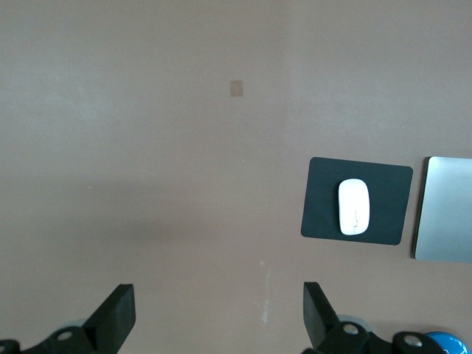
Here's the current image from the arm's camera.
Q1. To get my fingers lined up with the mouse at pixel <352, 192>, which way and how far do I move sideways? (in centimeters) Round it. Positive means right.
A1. 23

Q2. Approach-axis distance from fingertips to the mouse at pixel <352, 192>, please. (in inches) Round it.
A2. 15

